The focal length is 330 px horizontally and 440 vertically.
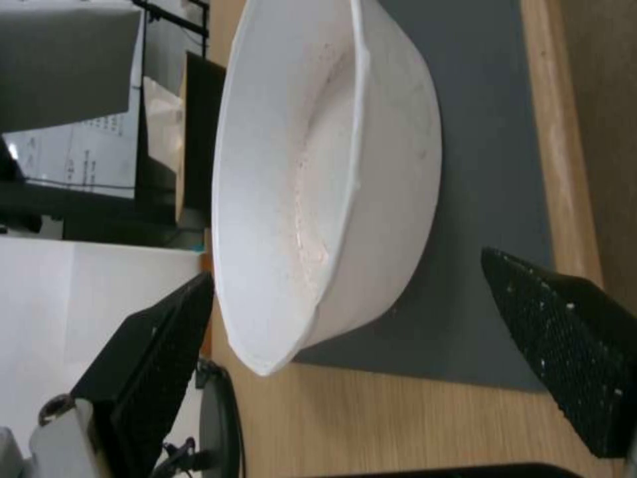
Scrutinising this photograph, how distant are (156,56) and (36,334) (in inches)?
106.99

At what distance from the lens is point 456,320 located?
0.216 metres

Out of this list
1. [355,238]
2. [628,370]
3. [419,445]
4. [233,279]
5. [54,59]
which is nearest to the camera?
[628,370]

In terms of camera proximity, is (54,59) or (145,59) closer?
(54,59)

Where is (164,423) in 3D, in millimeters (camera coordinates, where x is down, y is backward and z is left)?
(49, -112, 53)

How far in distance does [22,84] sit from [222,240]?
3.177 ft

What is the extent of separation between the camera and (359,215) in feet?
0.539

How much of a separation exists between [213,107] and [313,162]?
385mm

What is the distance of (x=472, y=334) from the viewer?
0.676 ft

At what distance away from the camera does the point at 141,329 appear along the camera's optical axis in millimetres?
111

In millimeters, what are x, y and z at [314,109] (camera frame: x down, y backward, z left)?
(-102, -340, 4)

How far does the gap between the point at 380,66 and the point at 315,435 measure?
10.87 inches

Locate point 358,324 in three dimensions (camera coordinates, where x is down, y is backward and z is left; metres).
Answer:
(0.046, -0.230, -0.029)

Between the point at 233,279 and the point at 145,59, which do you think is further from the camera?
the point at 145,59

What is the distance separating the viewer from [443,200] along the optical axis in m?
0.232

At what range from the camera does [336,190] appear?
0.316m

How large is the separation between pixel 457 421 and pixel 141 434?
0.188m

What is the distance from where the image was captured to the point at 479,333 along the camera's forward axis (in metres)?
0.202

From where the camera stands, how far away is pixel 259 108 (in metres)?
0.335

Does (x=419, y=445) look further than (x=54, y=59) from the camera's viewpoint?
No

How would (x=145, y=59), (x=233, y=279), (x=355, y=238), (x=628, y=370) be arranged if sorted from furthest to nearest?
(x=145, y=59) > (x=233, y=279) > (x=355, y=238) > (x=628, y=370)

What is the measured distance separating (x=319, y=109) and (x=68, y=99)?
108.5 centimetres

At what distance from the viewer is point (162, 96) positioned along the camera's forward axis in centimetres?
61.7
